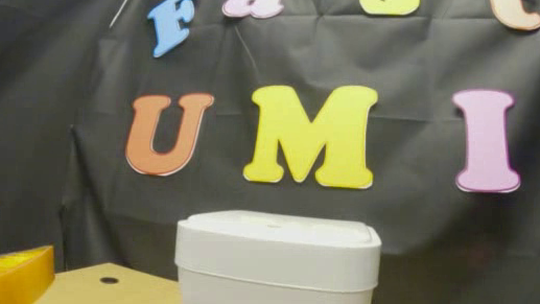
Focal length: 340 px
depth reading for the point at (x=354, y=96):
86.5 centimeters
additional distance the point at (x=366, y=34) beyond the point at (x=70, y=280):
15.6 centimeters
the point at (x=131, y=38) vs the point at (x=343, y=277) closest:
The point at (x=343, y=277)
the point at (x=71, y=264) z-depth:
101.4 centimeters
